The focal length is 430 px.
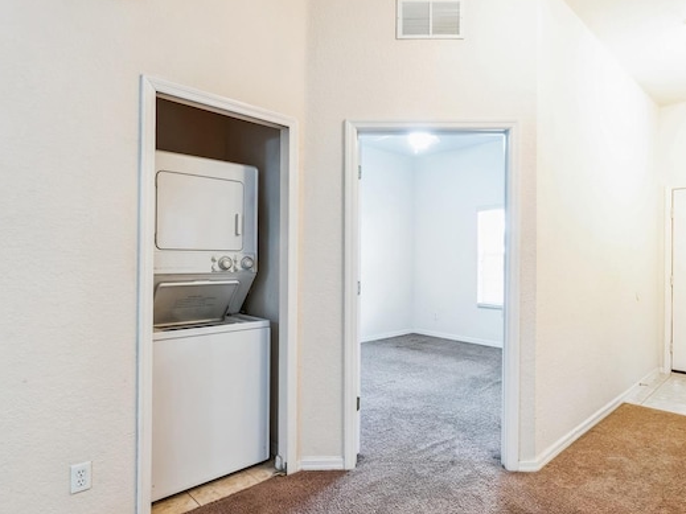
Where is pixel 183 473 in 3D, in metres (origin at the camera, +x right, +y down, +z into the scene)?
(-0.83, 1.14, 2.30)

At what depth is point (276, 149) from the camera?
2.67 m

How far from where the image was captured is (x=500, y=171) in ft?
19.9

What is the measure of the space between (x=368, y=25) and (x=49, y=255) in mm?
2027

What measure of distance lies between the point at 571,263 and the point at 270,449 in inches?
91.9

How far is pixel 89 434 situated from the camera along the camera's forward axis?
1855mm

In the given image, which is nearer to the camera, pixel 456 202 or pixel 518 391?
pixel 518 391

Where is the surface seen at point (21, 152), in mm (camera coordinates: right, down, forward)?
(-1216, -397, 1700)

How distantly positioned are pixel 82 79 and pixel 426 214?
226 inches

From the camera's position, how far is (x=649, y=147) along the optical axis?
4350 mm

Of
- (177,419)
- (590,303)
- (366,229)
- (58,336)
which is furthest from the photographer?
(366,229)

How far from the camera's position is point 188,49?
83.1 inches

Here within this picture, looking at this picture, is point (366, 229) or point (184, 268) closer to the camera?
point (184, 268)

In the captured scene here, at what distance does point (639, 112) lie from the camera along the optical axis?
4.07 meters

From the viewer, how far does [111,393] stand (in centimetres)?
191

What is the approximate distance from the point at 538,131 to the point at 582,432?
2153 millimetres

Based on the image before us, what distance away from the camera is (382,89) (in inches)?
99.1

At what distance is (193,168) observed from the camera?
2.36 m

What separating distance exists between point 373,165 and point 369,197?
1.64ft

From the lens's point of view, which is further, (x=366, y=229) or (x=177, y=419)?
(x=366, y=229)

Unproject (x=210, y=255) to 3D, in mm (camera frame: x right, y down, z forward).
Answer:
(-725, -8, 2410)

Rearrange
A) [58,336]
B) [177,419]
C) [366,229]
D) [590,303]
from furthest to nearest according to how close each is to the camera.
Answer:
[366,229]
[590,303]
[177,419]
[58,336]

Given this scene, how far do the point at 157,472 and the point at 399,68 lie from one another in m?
2.56
